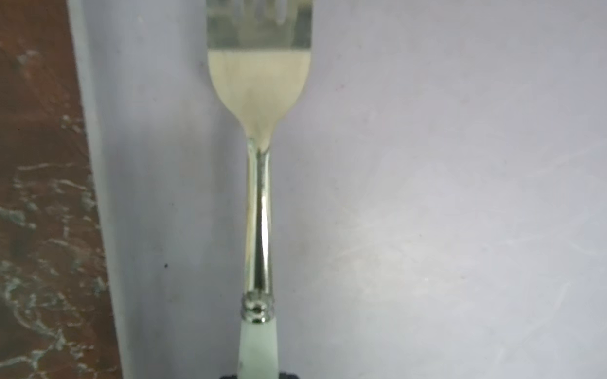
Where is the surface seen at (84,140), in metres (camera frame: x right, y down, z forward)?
(-0.062, -0.013, 0.084)

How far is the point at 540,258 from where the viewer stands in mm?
110

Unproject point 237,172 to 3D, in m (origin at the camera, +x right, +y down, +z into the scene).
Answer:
(-0.019, -0.004, 0.090)

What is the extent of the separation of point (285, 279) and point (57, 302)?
72mm

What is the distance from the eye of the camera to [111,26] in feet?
0.258

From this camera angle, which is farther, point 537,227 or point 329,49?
point 537,227

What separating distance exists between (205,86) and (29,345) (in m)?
0.097

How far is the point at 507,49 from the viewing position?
9.5 cm

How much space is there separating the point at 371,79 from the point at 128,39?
0.064 m

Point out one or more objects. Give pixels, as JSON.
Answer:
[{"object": "fork", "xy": [258, 89]}]

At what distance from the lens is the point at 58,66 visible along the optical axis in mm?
80

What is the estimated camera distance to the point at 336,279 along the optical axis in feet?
0.332

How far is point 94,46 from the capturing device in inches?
3.14

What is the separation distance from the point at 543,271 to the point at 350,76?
82 mm

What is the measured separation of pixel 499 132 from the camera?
10.0cm

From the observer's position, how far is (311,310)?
0.102 m
